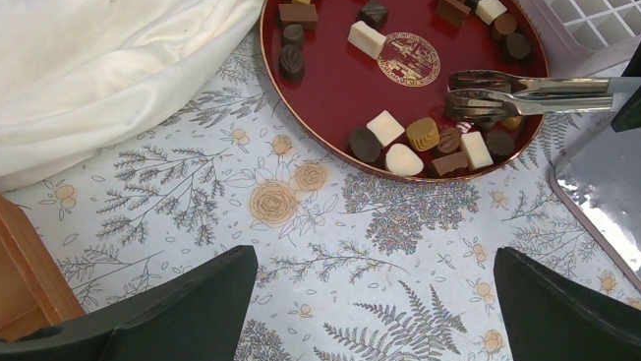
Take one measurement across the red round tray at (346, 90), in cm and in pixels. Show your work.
Actual size ~ 29.3 cm
Opposite edges: (267, 69), (547, 69)
Size in the image = 547 - 267 = 280 px
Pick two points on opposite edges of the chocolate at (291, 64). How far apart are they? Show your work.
Actual size ~ 3.5 cm
Opposite edges: (291, 44), (291, 81)
Size in the image = 81 - 44 = 37 px
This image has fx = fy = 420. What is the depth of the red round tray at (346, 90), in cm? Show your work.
Depth = focal length * actual size / size in the image = 420 * 29.3 / 280 = 44.0 cm
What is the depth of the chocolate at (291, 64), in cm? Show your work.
Depth = focal length * actual size / size in the image = 420 * 3.5 / 37 = 39.7 cm
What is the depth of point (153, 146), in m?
0.35
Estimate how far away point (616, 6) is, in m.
0.51
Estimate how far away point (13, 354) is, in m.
0.05
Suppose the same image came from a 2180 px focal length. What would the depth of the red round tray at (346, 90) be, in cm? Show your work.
Depth = focal length * actual size / size in the image = 2180 * 29.3 / 280 = 228.1 cm
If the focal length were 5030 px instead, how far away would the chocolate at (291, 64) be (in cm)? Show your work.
Depth = focal length * actual size / size in the image = 5030 * 3.5 / 37 = 475.8 cm
